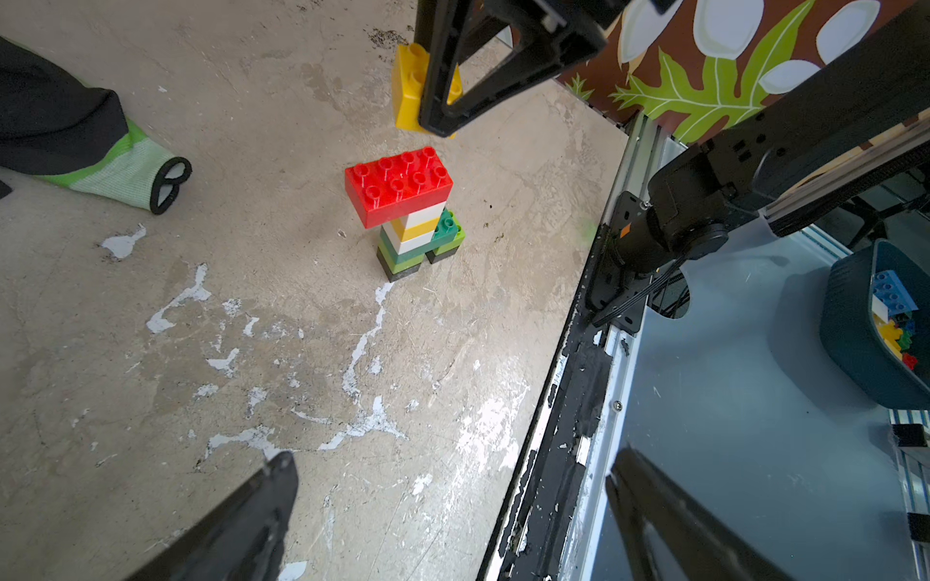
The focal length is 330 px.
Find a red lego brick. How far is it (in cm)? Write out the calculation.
Location: (392, 186)
Opposite edges: (351, 201), (443, 167)
Apparent span = sqrt((443 - 351)^2 + (201 - 167)^2) = 98 px
Physical span ≈ 6.4 cm
Depth = focal length * physical span / apparent span = 330 * 6.4 / 98 = 21.6 cm
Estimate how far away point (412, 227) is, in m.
0.25
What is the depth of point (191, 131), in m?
0.32
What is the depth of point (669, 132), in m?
0.59
